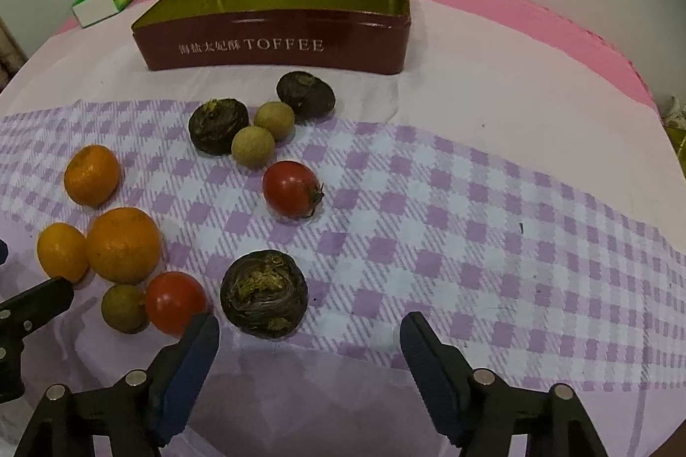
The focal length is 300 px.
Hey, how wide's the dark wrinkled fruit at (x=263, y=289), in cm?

3.7

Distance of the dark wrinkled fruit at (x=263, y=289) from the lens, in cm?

12.2

